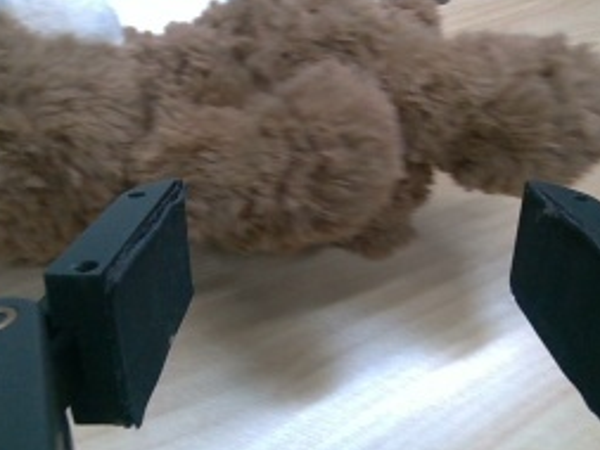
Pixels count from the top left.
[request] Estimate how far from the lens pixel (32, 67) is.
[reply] 8 inches
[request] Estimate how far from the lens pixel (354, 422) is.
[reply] 8 inches
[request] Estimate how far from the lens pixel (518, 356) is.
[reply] 9 inches
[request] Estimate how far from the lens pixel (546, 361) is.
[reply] 9 inches
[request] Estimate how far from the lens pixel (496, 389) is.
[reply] 9 inches
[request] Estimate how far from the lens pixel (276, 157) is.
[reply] 8 inches
